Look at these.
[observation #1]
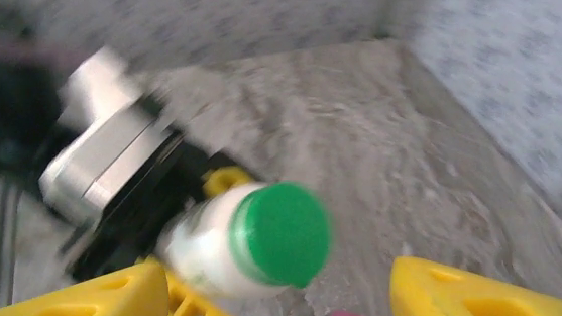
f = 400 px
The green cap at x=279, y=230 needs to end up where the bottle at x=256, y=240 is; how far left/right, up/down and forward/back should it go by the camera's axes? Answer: 0.8 cm to the left, 0.2 cm down, 0.5 cm back
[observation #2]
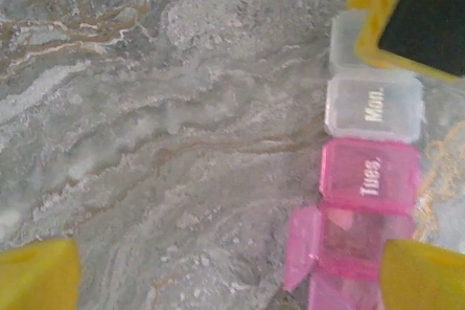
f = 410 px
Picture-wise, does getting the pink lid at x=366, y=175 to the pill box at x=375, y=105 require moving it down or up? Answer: up
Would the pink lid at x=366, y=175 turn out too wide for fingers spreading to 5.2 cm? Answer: no
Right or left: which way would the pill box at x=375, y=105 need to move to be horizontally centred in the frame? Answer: left
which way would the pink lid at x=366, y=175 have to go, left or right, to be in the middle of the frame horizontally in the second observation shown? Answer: left
